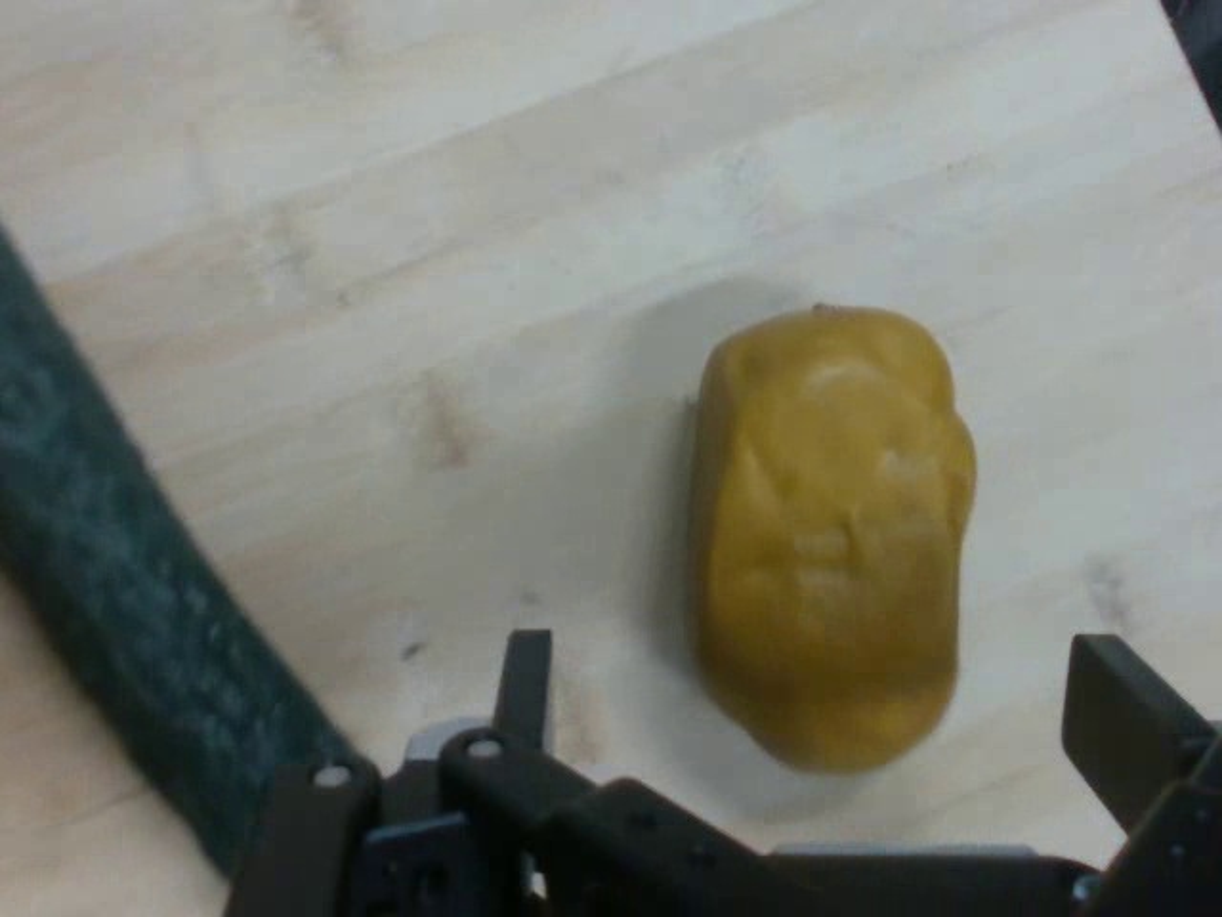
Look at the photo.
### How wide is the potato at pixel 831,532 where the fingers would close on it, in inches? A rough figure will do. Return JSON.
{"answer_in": 2}

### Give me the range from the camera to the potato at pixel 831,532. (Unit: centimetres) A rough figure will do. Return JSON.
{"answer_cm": 22}

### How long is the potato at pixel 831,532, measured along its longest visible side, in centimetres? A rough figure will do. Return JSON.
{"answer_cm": 9}

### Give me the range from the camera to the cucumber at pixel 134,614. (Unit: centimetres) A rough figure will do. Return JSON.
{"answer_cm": 23}

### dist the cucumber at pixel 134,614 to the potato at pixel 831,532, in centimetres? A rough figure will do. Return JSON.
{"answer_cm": 14}

